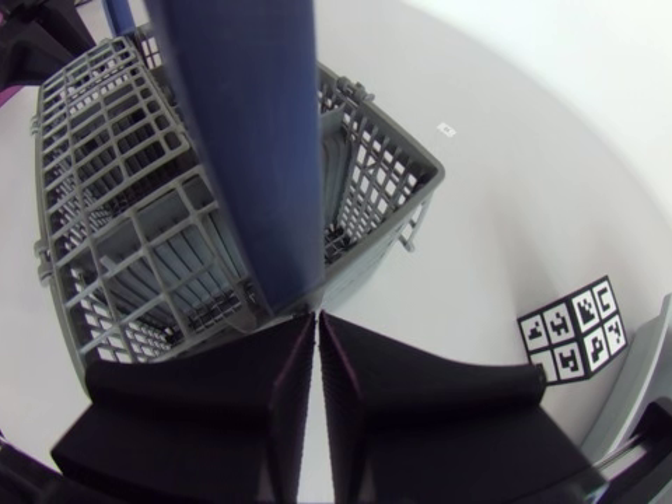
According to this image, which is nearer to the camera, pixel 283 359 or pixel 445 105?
pixel 283 359

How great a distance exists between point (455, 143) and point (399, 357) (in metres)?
0.284

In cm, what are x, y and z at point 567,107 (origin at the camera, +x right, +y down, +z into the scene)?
(38.2, -22.8, 37.7)

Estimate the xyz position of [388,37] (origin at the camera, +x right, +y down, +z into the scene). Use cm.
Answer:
(8.0, -30.7, 37.8)

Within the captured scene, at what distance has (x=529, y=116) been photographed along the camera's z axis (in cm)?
33.9

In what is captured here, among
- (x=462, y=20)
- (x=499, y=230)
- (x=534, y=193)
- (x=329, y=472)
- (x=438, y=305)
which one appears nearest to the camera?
(x=329, y=472)

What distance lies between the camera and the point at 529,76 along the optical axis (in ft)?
1.297

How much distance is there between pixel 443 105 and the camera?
0.317m

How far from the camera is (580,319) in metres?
0.160

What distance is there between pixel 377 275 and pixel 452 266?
0.062 meters

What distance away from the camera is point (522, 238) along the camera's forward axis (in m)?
0.253

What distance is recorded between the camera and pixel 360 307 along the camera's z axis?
0.700 feet

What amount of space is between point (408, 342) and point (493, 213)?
14.3 centimetres

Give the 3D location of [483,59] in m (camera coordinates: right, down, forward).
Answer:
(0.234, -0.294, 0.389)

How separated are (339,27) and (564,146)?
1.169 ft

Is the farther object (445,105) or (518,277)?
(445,105)

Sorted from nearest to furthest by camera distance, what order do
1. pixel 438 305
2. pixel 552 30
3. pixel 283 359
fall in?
pixel 283 359
pixel 438 305
pixel 552 30

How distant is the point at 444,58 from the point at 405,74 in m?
0.098

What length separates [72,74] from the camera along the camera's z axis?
0.121m

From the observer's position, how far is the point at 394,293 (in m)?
0.220

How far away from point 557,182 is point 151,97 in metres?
0.383

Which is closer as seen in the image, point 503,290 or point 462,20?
point 503,290

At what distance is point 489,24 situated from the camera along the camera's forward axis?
383 millimetres
